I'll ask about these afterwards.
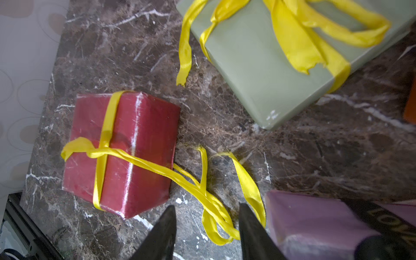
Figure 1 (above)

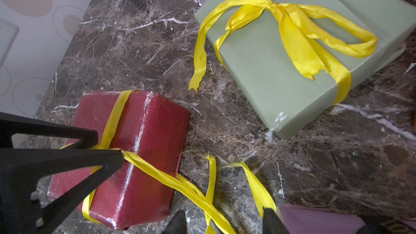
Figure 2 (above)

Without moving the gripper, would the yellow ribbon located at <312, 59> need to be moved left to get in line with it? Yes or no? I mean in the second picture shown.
Yes
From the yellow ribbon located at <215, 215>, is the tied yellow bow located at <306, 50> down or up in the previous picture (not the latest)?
Up
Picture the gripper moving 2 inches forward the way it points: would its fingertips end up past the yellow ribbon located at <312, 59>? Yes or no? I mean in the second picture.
No
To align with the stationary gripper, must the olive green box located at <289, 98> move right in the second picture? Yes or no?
No
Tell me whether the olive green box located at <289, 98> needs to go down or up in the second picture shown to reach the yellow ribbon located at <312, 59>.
Up
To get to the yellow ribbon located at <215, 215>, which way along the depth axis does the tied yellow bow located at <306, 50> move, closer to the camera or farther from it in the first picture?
Farther
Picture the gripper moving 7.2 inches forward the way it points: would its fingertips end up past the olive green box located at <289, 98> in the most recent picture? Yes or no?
Yes
